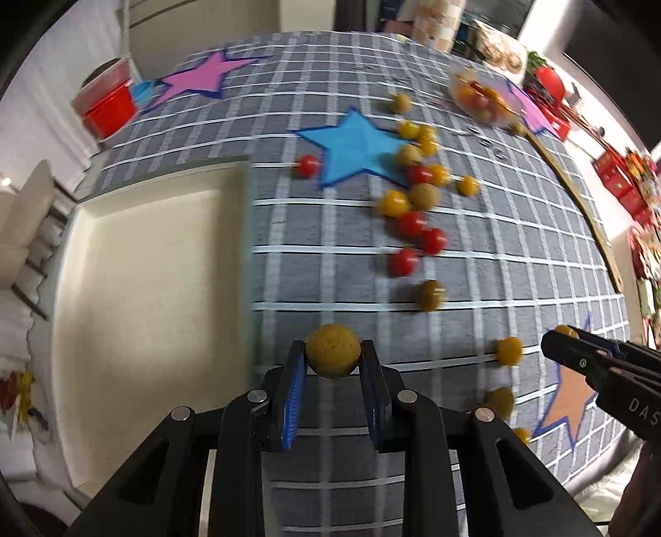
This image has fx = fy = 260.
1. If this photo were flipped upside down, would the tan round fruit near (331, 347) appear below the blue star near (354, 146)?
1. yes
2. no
2. no
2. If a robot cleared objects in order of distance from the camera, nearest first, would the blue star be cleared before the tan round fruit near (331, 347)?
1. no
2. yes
1. no
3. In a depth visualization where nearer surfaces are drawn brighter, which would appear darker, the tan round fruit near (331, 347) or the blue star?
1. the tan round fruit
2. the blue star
2. the blue star
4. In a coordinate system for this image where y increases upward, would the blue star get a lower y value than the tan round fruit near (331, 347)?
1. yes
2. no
2. no
